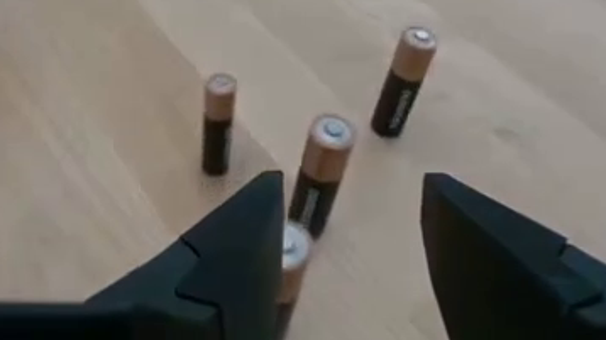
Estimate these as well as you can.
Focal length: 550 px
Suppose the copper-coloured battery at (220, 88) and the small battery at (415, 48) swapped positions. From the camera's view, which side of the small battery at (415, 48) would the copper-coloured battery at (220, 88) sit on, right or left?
right

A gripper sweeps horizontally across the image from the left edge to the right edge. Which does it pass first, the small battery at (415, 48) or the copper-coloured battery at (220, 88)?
the copper-coloured battery

